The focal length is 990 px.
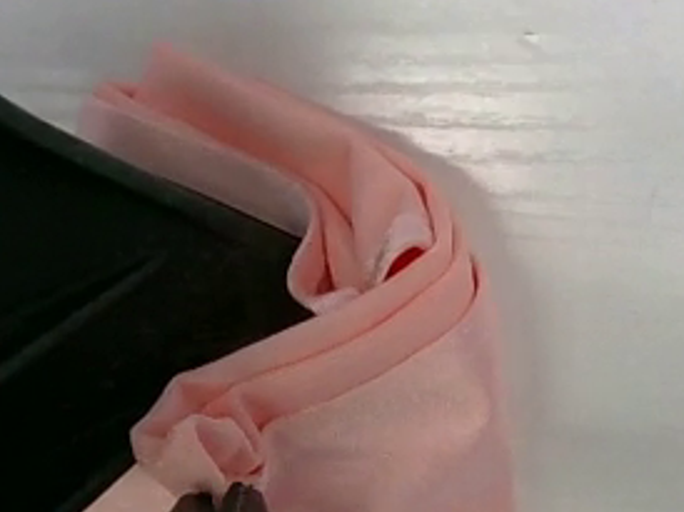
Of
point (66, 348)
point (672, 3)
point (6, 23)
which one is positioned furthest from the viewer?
point (6, 23)

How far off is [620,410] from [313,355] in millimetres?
58

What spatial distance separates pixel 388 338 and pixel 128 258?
47 mm

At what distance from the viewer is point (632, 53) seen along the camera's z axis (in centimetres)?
17.5

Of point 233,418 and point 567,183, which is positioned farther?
point 567,183

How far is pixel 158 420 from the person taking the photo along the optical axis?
14.9 centimetres

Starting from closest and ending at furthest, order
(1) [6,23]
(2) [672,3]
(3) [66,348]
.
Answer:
(3) [66,348] → (2) [672,3] → (1) [6,23]

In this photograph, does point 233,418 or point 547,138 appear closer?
point 233,418

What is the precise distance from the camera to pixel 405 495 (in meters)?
0.175

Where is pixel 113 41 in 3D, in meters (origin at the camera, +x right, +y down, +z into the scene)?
(-0.045, -0.042, 0.198)

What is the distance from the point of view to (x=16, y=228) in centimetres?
13.2

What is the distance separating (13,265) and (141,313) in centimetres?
2.3

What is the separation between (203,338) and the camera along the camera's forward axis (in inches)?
6.22

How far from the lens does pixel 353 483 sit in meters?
0.173

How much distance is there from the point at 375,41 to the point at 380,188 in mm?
28

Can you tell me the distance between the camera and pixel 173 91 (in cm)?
18.8

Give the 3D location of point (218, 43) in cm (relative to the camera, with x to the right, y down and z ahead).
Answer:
(-2.4, -4.0, 19.2)

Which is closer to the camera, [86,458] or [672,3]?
[86,458]

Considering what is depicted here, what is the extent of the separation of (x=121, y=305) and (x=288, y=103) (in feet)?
0.181

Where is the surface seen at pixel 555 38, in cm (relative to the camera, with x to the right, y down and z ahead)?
(3.6, -3.6, 17.7)

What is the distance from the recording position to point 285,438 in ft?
0.544

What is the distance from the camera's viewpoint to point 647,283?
176mm

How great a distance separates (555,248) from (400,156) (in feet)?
0.105
